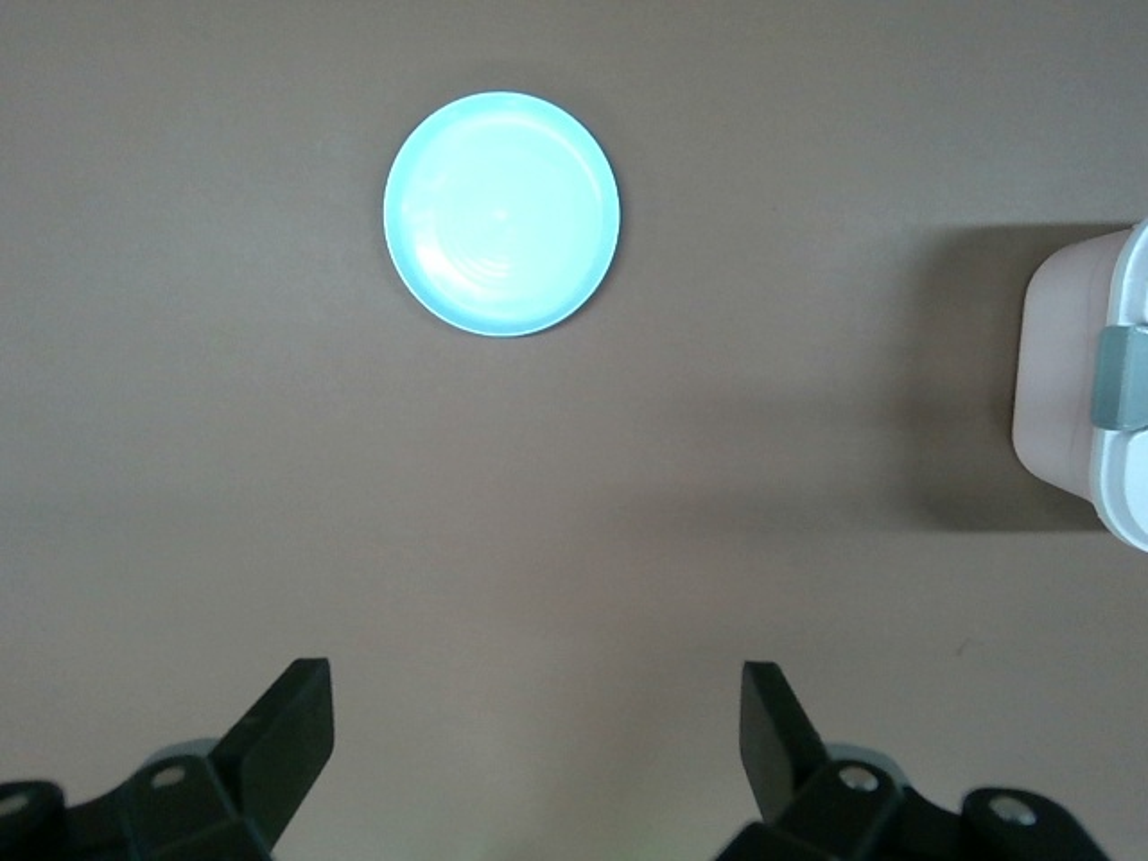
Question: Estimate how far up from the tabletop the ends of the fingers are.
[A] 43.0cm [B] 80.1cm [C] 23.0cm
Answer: A

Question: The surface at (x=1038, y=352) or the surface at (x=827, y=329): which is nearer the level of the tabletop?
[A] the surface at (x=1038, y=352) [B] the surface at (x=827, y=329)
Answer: B

